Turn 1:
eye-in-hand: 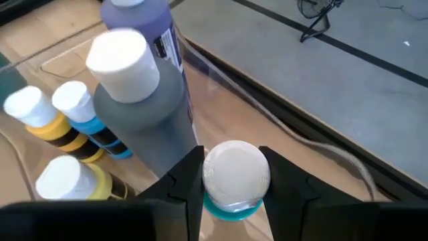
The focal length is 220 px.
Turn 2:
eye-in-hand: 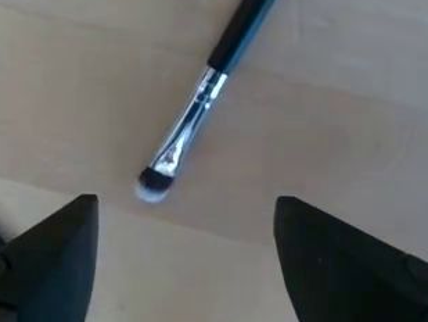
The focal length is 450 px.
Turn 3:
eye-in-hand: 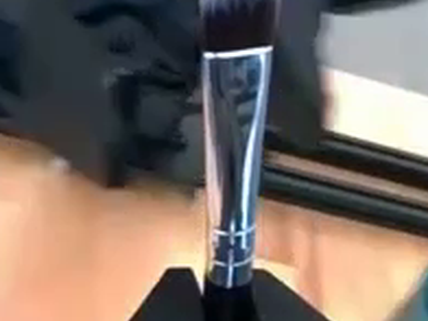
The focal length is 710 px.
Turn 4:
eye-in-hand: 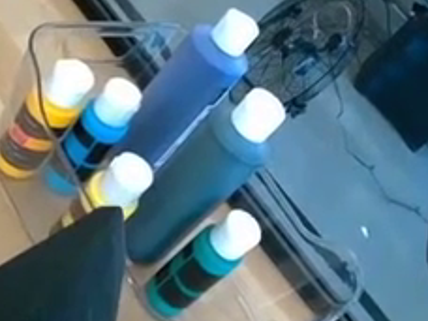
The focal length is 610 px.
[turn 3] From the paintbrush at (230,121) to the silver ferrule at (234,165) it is 0.5 cm.
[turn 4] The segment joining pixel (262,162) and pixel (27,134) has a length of 15.7 cm.
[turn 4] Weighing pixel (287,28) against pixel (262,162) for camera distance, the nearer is pixel (262,162).
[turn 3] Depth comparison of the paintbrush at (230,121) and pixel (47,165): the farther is pixel (47,165).
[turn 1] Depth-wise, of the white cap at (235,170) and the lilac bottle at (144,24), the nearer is the white cap.
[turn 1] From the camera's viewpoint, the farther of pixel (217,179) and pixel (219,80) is pixel (219,80).
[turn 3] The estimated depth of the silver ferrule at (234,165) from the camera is 8.7 cm.
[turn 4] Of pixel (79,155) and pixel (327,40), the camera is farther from pixel (327,40).
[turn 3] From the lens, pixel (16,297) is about 40.1 cm away.
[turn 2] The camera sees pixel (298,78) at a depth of 10.9 cm.
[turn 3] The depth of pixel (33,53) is 12.7 cm.
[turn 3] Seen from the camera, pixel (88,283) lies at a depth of 42.7 cm.
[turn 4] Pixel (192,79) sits 44.1 cm from the camera.
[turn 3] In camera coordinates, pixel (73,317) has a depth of 40.7 cm.
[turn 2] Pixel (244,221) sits 12.5 cm from the camera.
